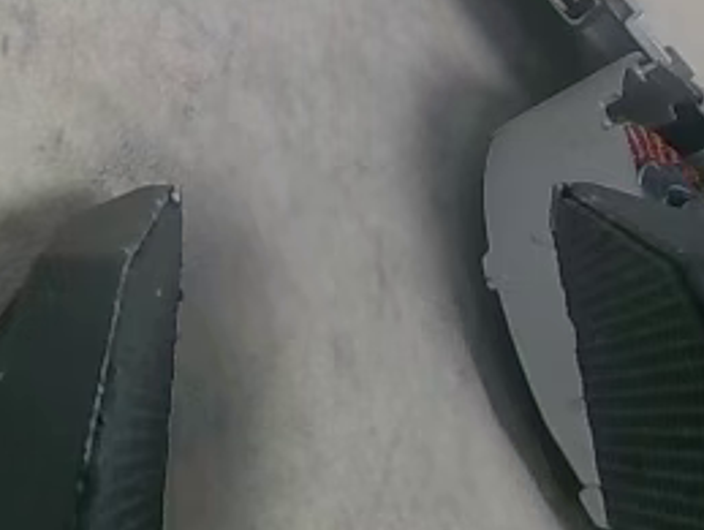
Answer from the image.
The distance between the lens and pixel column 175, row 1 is 12.5 cm.
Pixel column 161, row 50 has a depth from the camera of 12.0 cm.
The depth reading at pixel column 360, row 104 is 15.3 cm.
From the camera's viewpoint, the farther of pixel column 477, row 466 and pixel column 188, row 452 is pixel column 477, row 466.
